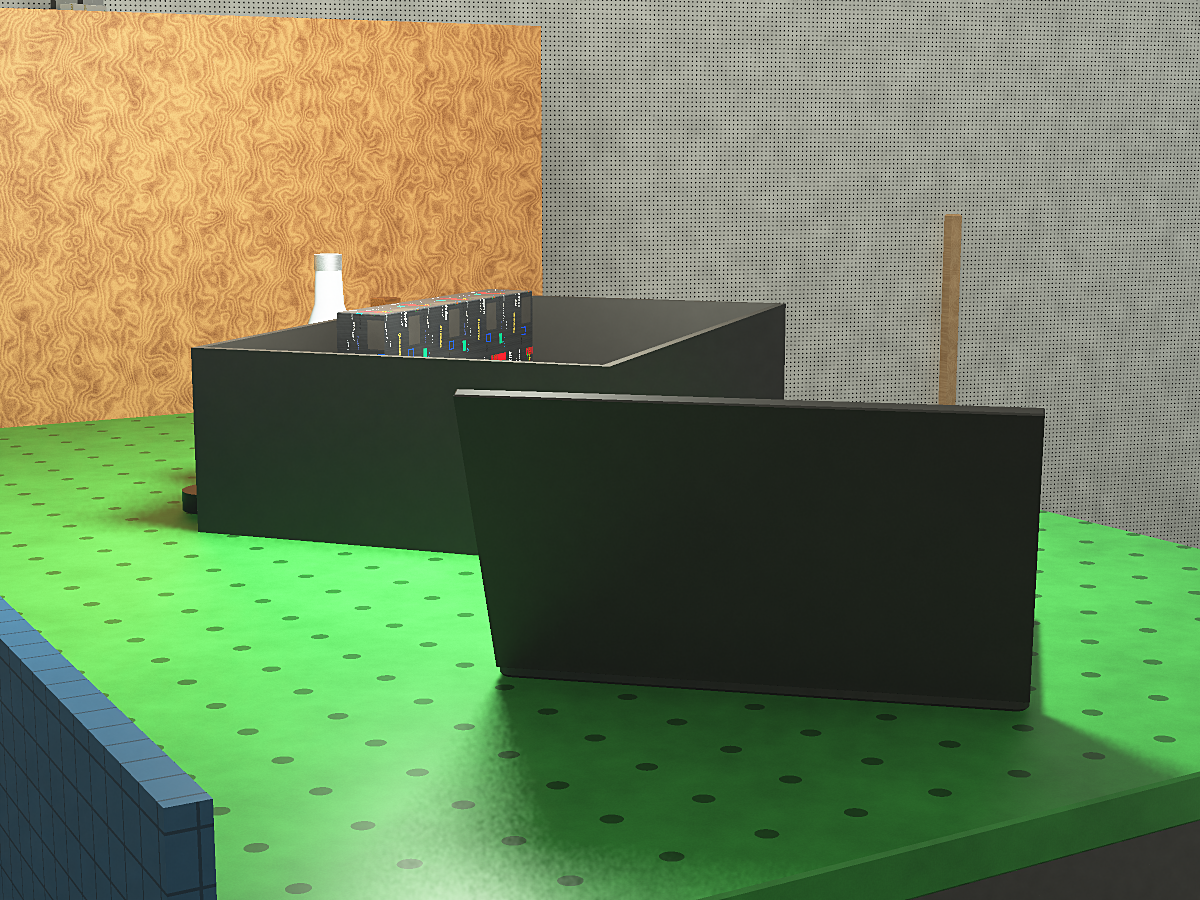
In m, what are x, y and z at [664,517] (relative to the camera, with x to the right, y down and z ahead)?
(0.040, 0.042, 1.114)

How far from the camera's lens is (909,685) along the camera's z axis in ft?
3.768

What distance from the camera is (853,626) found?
113.1 cm

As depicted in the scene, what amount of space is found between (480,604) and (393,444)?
23.0 cm

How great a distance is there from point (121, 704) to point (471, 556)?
17.91 inches

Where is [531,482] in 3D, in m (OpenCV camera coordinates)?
(-0.042, 0.020, 1.119)

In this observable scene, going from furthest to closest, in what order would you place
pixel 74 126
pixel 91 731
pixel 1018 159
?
pixel 1018 159 > pixel 74 126 > pixel 91 731

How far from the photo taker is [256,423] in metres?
1.618

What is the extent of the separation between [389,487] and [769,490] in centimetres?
57.3

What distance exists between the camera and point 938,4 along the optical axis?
14.581 feet

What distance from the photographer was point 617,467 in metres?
1.100

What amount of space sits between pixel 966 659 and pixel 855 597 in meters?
0.081

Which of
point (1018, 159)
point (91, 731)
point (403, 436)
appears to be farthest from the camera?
point (1018, 159)

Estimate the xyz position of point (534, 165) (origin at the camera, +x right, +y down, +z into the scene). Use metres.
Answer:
(-0.093, -0.404, 2.569)

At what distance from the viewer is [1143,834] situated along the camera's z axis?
1015mm

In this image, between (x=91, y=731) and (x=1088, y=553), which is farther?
(x=1088, y=553)

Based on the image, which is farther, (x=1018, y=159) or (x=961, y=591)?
(x=1018, y=159)

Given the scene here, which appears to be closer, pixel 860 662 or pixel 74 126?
pixel 860 662

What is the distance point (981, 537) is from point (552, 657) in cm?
29.9

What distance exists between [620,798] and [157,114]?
154.2 centimetres

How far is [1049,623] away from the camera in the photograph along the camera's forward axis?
1.347 m

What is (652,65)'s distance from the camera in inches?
168.18

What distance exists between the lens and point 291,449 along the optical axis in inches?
63.37
